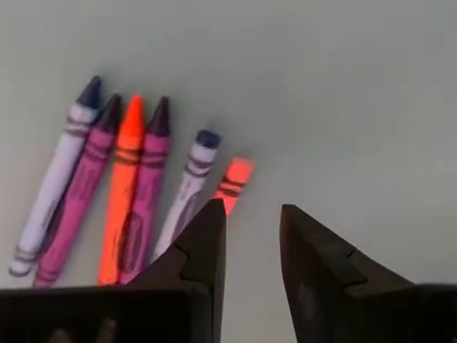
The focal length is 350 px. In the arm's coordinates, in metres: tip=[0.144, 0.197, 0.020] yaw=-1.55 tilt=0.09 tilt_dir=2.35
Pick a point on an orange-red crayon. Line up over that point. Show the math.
Orange-red crayon: at (237, 173)
Going straight down, the gripper lands at: (256, 186)
Error right in the picture: about -0.007 m
Error up in the picture: about 0.008 m
Picture right, in the arm's axes = (cos(yaw), sin(yaw)) = (cos(-1.55), sin(-1.55)) = (0.021, -1.000)
Picture up, in the arm's axes = (-sin(yaw), cos(yaw)) = (1.000, 0.021)
Move = error right * picture right + error up * picture up = -0.007 * (0.021, -1.000) + 0.008 * (1.000, 0.021) = (0.008, 0.007) m
New position = tip + move = (0.144, 0.197) + (0.008, 0.007) = (0.152, 0.204) m
Length of the move = sqrt(0.008^2 + 0.007^2) = 0.011 m
Lined up before moving (within 0.02 m)? 0.011 < 0.02, so yes
